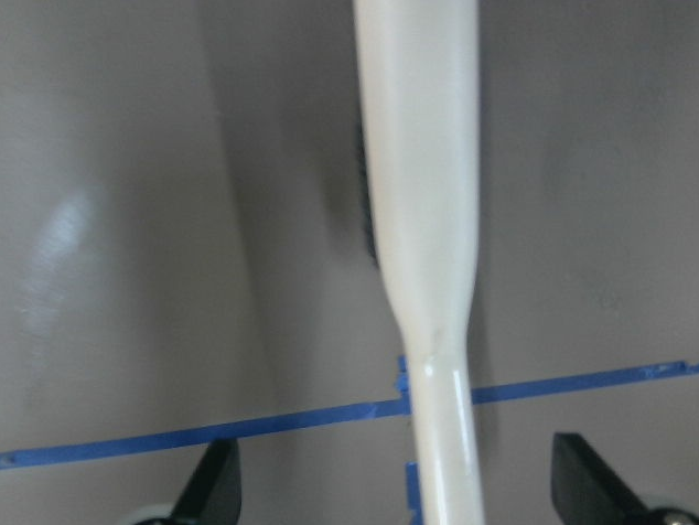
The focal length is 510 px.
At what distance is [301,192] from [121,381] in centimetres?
12.9

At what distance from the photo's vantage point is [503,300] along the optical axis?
10.08 inches

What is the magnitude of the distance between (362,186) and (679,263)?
16.9 cm

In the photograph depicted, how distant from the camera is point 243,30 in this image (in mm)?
205

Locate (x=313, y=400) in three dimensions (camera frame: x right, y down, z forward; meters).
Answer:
(-0.019, 0.072, 0.265)

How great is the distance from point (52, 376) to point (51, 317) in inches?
1.25

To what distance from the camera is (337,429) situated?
0.272 m

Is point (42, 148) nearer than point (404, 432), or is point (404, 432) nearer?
point (42, 148)

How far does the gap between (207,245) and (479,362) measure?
149mm

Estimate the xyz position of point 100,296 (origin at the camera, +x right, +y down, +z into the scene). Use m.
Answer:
(-0.114, 0.015, 0.236)

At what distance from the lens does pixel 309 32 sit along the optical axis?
0.681ft

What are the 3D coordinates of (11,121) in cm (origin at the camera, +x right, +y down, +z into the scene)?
(-13.7, -5.7, 20.8)

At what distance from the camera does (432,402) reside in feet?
0.648

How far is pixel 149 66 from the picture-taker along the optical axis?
0.206m

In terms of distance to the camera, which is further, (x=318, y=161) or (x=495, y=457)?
(x=495, y=457)

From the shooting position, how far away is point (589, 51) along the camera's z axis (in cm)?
22.0

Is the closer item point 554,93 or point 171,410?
point 554,93

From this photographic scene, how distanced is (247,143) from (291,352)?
10.3 centimetres

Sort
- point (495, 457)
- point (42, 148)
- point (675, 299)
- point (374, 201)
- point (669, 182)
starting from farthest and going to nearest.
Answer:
point (495, 457) → point (675, 299) → point (669, 182) → point (42, 148) → point (374, 201)

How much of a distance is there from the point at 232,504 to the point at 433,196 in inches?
4.54

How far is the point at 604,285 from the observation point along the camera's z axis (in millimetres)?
259

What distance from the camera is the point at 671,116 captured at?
234mm

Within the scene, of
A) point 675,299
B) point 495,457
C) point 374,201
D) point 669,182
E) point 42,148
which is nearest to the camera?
point 374,201
